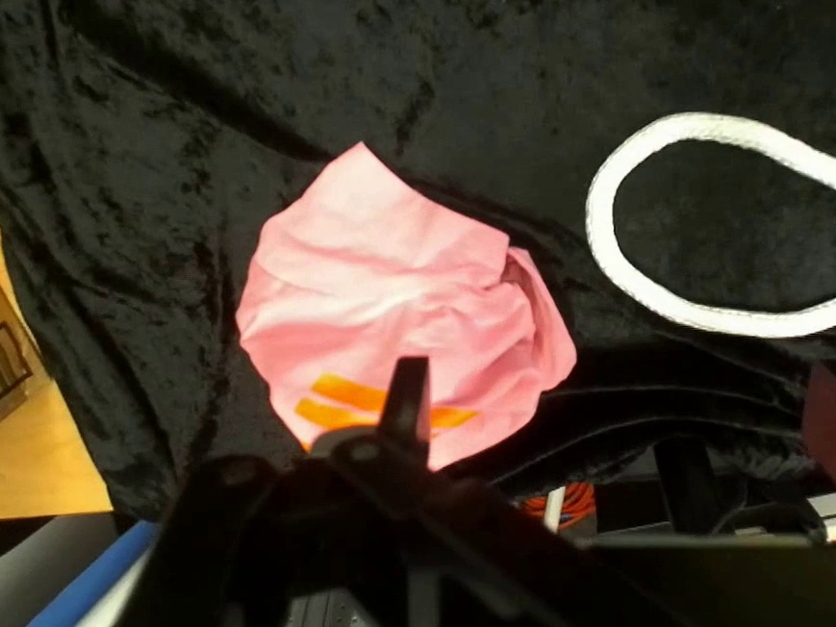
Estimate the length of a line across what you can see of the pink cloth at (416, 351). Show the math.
True span ≈ 16.6 cm
Opposite edges: (285, 209), (500, 441)
Span in the image = √((500 - 285)² + (441 - 209)²) = 316 px
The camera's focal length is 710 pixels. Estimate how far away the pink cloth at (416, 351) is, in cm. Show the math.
Distance from the camera = focal length × true span / span in the image = 710 × 16.6 / 316 = 37.3 cm
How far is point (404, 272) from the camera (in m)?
0.343
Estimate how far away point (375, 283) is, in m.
0.345
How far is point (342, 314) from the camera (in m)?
0.350
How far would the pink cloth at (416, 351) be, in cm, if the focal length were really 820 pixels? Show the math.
Distance from the camera = focal length × true span / span in the image = 820 × 16.6 / 316 = 43.1 cm
